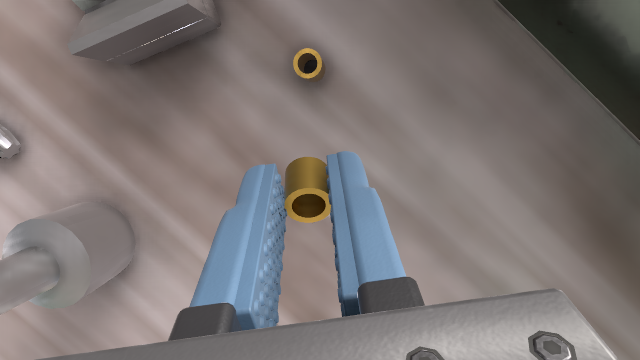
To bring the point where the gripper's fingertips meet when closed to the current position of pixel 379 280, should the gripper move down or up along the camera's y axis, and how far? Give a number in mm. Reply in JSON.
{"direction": "down", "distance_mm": 17}

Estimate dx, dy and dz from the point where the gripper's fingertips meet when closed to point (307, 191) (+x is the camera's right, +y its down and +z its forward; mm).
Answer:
(1, 3, -7)

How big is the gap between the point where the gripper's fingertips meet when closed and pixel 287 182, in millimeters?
6

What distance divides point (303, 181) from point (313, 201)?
1.4 centimetres

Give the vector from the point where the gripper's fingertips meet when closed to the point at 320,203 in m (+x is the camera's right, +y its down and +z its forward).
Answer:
(0.005, 0.007, 0.003)

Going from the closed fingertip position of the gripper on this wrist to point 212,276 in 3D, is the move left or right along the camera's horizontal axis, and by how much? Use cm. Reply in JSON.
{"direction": "left", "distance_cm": 1.7}

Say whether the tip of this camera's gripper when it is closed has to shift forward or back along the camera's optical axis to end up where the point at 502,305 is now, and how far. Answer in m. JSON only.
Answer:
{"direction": "back", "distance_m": 0.073}

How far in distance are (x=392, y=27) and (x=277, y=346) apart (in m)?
0.180

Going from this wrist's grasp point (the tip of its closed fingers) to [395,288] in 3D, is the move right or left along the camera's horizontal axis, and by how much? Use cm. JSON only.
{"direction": "right", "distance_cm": 1.7}

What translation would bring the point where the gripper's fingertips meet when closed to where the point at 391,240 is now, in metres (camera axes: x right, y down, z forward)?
(0.019, 0.012, -0.047)

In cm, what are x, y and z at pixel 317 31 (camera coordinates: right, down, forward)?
(-0.1, -7.9, 19.3)

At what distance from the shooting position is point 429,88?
0.193 meters

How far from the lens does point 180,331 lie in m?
0.061

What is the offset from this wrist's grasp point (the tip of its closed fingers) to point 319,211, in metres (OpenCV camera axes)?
(0.005, 0.010, 0.001)

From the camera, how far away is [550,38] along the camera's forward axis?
0.236 m

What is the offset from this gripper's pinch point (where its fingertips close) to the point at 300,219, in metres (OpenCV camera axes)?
(-0.002, 0.013, 0.001)

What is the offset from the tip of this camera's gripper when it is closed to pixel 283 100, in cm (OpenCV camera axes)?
(-1.6, -4.5, 8.1)

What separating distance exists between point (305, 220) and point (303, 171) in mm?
17

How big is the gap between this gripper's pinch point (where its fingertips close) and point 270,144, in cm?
9.1

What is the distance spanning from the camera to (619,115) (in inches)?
9.77
